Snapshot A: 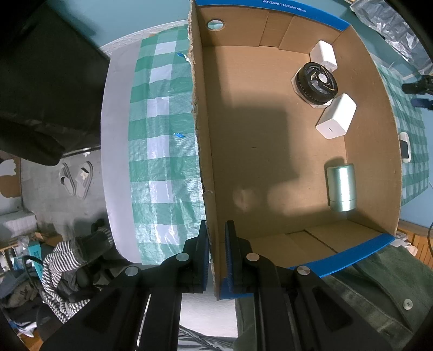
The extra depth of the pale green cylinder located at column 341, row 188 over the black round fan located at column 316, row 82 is 2.4 cm.
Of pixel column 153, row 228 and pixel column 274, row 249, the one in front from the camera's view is pixel column 274, row 249.
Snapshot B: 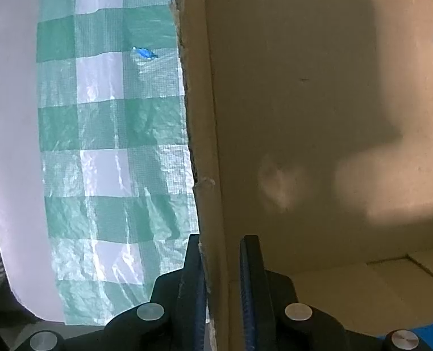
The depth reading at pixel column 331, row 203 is 21.0 cm.
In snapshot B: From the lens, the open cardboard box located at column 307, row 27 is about 19.5 cm away.
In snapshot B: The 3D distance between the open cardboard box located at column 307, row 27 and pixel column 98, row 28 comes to 13.2 cm.
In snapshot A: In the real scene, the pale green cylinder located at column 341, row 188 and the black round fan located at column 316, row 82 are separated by 14.3 cm, point to point.
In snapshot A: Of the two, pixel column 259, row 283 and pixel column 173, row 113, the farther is pixel column 173, row 113.
